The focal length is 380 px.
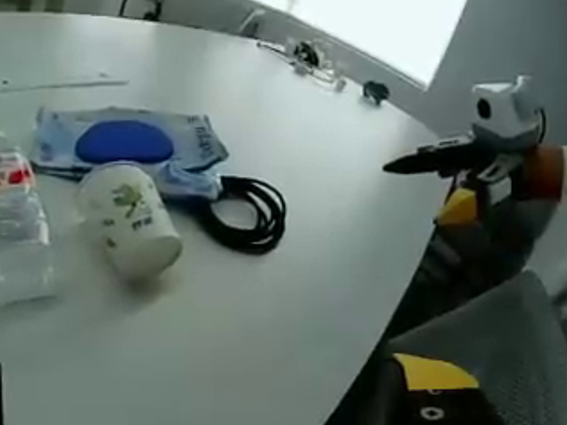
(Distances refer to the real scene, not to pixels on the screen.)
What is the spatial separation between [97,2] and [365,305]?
3.711m

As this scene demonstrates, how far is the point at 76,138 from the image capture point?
0.372 meters

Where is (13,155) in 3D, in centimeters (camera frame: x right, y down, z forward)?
(-21.6, -4.7, 24.7)

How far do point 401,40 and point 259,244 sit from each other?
2.352 meters

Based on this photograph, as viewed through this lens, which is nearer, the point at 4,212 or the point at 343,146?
the point at 4,212

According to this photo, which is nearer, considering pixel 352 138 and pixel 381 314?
pixel 381 314

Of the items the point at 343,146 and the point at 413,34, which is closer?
the point at 343,146

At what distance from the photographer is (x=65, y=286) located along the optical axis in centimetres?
24.4

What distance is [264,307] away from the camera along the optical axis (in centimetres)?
32.9

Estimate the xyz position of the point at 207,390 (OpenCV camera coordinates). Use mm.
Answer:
(-47, 123, 237)

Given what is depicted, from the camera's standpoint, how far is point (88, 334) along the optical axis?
224 millimetres

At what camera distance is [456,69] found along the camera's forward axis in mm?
2099

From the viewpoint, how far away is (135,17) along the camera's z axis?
9.576 feet

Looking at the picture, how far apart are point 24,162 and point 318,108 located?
0.893 metres

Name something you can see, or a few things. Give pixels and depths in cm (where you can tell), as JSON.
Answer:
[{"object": "blue pouch", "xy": [128, 144], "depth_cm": 39.1}, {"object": "cup", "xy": [130, 217], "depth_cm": 26.2}, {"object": "clear plastic bottle", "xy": [11, 217]}]

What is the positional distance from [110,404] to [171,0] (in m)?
3.515

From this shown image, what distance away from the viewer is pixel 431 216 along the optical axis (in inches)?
28.99

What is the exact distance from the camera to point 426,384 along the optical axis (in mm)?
87
